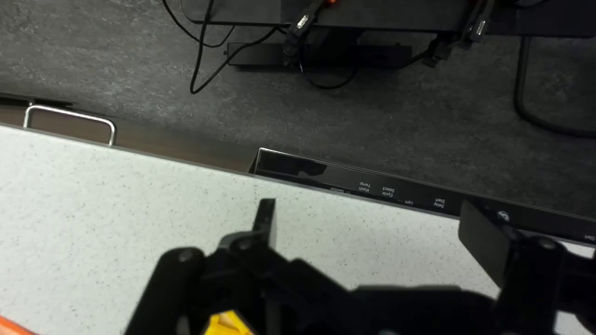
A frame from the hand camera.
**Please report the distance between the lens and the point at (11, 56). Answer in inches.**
Close to 44.6 in.

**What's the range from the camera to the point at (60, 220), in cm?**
Depth: 33.0 cm.

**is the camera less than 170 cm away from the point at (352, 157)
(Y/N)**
Y.

